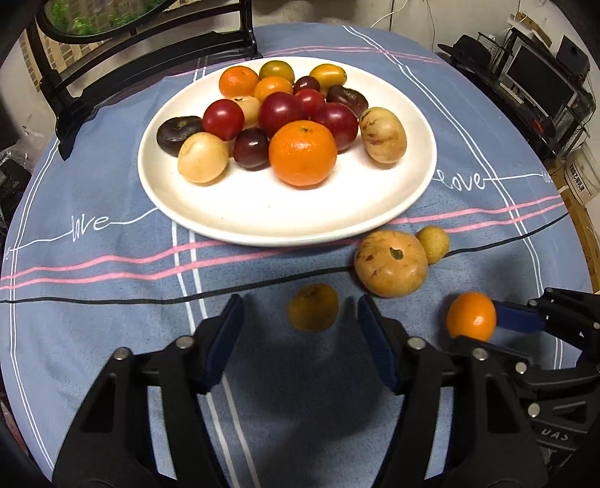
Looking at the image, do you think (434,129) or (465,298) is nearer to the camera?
(465,298)

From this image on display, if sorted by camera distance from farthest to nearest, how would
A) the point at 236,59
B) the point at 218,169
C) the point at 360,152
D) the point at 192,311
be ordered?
1. the point at 236,59
2. the point at 360,152
3. the point at 218,169
4. the point at 192,311

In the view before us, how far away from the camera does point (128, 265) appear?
0.136 metres

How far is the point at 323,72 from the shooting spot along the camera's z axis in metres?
0.192

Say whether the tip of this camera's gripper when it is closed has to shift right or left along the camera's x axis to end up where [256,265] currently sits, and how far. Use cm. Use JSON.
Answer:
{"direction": "left", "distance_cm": 2.7}

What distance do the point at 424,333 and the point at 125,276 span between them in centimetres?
21.3

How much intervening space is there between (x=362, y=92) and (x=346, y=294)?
0.703 feet

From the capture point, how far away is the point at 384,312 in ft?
0.438

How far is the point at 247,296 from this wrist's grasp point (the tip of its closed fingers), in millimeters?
31

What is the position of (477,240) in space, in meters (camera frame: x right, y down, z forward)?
(0.152, 0.002, 0.154)

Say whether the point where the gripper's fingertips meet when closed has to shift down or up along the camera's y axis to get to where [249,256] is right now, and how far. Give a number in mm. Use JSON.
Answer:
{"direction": "up", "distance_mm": 23}

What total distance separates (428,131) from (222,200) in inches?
7.05

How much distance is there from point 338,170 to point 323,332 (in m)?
0.117

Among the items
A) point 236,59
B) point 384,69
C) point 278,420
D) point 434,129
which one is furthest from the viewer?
point 236,59

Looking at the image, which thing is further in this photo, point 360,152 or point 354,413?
point 360,152

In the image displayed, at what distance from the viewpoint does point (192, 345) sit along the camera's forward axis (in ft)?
0.239

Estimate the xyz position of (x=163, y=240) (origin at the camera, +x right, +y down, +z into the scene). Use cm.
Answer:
(-9.7, 0.2, 14.4)

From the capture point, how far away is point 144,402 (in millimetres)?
52

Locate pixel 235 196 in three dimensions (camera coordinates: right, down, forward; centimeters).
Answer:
(-4.6, -2.9, 15.8)

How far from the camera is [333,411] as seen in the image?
107mm

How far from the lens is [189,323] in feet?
0.411

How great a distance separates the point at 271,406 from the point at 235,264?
9.1 centimetres

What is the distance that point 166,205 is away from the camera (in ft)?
0.397

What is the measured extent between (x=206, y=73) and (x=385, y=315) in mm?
383

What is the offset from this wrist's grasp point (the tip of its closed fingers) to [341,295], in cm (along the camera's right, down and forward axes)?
(2.6, 0.1, 0.6)

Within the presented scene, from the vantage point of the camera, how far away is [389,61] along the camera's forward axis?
268 mm
